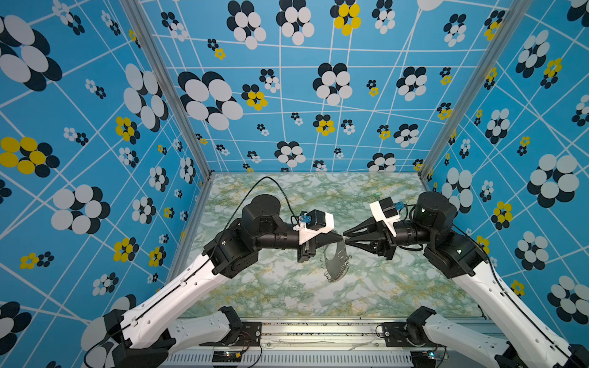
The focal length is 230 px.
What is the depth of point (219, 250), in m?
0.431
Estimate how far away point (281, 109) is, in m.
0.990
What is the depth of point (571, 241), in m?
0.574
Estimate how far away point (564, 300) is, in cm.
59.4
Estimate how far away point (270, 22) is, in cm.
75.4
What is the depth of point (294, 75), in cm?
88.4
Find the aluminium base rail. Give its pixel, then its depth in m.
(352, 345), 0.733 m
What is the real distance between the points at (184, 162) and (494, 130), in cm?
126.6
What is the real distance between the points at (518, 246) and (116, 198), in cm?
125.4
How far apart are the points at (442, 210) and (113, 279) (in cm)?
88.6
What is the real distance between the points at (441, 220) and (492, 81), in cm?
71.6
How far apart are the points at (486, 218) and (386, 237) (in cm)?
61.1
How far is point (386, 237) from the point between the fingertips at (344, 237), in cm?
9.4
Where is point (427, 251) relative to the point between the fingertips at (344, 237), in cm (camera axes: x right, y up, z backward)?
16.4, -1.8, 5.6
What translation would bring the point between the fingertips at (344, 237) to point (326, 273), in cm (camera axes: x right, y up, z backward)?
-2.9, -12.8, -12.2
